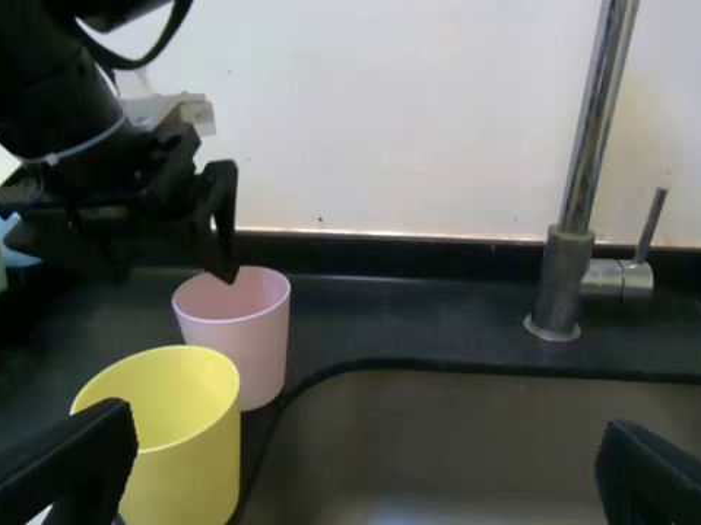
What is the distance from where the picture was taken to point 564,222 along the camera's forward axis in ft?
1.303

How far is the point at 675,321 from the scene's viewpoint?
436mm

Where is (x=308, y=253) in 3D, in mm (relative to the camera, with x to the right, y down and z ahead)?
(-44, -10, 513)

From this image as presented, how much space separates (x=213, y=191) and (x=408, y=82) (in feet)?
0.817

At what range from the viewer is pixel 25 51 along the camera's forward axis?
0.201 metres

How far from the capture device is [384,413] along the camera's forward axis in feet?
1.197

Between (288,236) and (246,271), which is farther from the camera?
(288,236)

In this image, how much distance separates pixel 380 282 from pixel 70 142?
335 millimetres

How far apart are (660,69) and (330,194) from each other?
1.084ft

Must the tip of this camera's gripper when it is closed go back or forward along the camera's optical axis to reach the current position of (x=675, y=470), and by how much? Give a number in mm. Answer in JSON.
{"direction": "back", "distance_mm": 24}

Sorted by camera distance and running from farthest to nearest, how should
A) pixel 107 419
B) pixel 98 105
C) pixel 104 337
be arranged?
pixel 104 337, pixel 98 105, pixel 107 419

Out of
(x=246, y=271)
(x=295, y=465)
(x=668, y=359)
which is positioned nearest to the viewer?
(x=295, y=465)

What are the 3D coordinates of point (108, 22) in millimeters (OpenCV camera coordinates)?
(-115, -115, 231)

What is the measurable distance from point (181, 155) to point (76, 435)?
0.209 m

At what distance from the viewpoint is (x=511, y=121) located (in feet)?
1.477

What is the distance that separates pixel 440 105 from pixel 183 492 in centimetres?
37.9

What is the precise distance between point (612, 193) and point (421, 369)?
11.00 inches

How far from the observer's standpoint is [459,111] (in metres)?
0.451

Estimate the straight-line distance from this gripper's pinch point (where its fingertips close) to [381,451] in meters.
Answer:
0.266

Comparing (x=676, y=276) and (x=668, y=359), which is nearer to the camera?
(x=668, y=359)

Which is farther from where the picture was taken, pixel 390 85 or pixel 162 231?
pixel 390 85

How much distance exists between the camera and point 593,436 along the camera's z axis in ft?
1.131

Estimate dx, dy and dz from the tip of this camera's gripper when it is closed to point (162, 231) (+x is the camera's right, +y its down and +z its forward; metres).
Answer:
(-0.101, -0.052, 0.155)

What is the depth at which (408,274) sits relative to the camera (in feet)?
1.674

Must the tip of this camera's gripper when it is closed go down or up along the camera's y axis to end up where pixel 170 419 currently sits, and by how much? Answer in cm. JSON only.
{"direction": "down", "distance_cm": 5.3}

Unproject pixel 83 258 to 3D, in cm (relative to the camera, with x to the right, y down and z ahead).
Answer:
(-16.1, -0.2, 29.3)

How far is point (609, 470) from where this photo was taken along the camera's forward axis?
0.092 meters
